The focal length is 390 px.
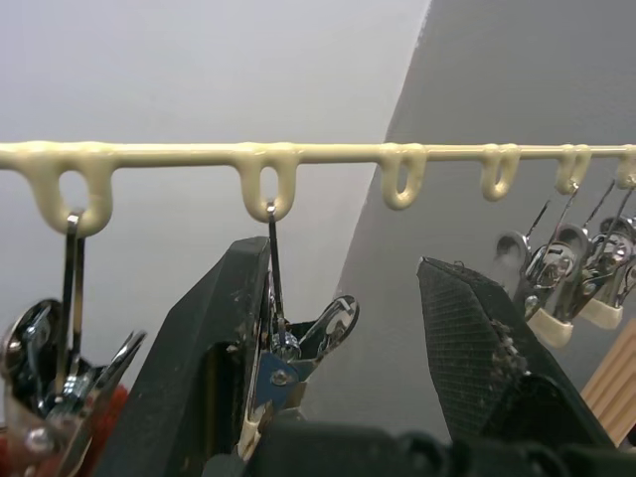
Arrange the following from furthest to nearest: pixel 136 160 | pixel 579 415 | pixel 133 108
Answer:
pixel 133 108
pixel 136 160
pixel 579 415

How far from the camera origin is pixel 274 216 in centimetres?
12.7

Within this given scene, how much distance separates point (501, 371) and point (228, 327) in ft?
0.151

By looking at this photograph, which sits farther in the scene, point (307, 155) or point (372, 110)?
point (372, 110)

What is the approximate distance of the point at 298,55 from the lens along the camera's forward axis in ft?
2.226

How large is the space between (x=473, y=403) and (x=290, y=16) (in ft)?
2.280

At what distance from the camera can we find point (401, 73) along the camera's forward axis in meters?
0.796

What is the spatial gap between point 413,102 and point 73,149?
2.568ft

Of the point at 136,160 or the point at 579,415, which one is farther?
the point at 136,160

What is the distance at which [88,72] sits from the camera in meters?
0.548

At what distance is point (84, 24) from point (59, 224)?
0.559 m

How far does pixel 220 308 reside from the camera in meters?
0.069

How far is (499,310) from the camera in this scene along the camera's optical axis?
73mm

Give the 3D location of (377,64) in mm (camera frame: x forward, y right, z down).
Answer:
(763, 112, -346)

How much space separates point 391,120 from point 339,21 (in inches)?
9.12

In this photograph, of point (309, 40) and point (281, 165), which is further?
point (309, 40)

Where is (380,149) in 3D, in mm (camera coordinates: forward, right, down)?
(147, 23, -34)

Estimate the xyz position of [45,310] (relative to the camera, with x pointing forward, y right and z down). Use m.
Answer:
(0.124, -0.088, 0.023)

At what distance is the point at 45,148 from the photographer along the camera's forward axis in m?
0.097

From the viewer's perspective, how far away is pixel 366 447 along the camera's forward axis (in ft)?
0.149

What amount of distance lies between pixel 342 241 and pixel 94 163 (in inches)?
33.71

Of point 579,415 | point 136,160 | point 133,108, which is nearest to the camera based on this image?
point 579,415

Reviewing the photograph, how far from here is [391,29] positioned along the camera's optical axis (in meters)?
0.737
